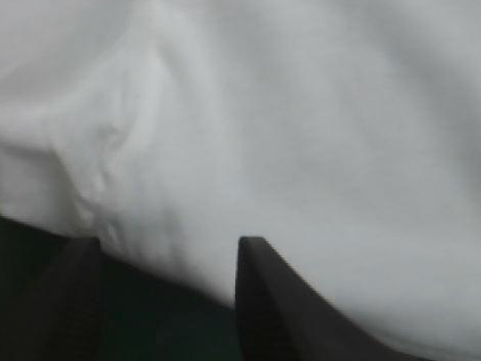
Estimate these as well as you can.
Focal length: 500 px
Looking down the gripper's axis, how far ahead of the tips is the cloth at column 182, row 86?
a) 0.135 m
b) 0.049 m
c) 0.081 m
b
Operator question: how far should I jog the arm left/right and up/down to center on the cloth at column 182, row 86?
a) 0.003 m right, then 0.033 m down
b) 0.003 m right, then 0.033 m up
b
